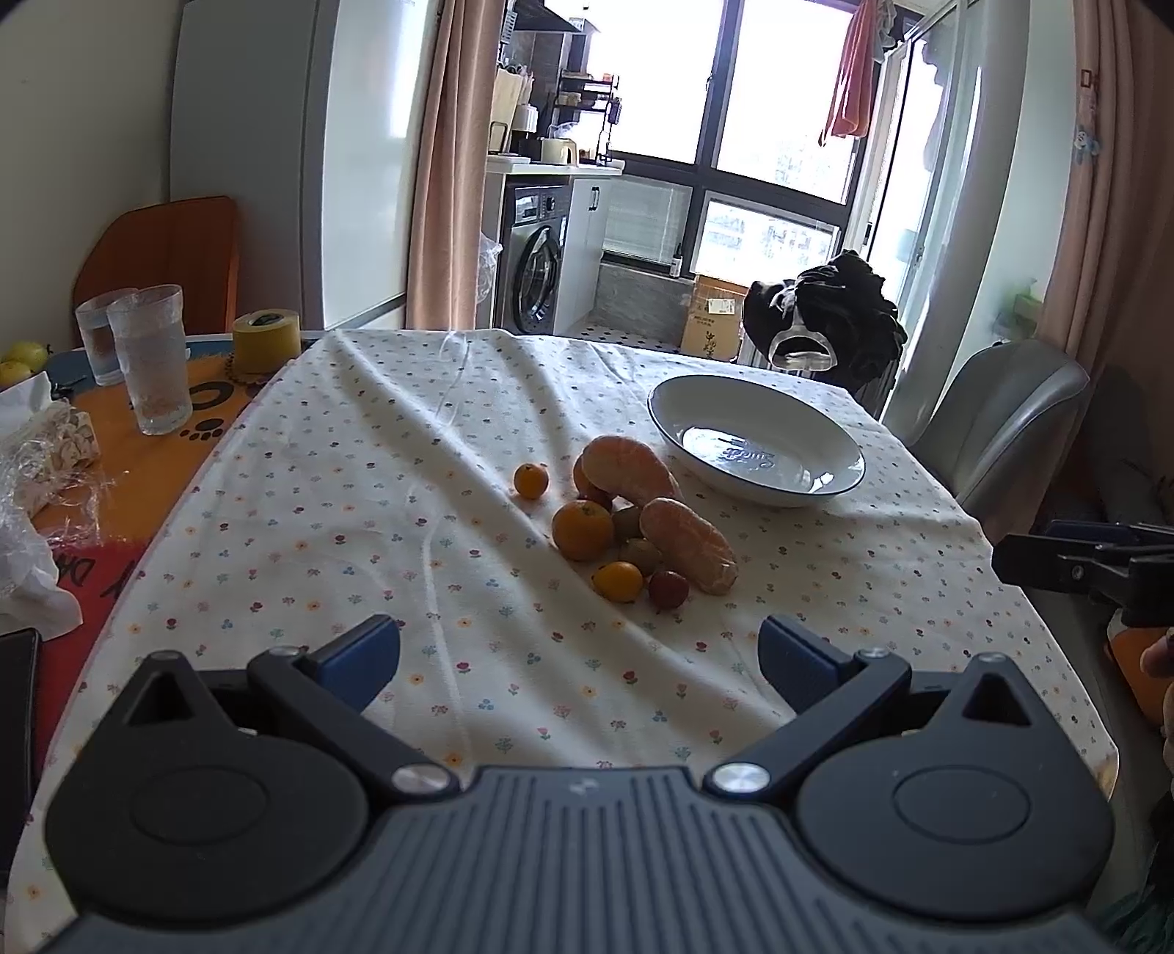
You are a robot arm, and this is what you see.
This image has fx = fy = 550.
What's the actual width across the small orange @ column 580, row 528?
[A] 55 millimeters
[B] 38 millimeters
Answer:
[B] 38 millimeters
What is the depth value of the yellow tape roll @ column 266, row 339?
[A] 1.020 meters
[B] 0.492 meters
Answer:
[B] 0.492 meters
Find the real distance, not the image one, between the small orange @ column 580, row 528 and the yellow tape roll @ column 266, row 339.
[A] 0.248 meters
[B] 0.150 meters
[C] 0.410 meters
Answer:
[C] 0.410 meters
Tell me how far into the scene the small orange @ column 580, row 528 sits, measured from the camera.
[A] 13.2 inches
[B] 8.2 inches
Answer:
[A] 13.2 inches
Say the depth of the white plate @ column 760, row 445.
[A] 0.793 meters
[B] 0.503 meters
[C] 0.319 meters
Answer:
[B] 0.503 meters
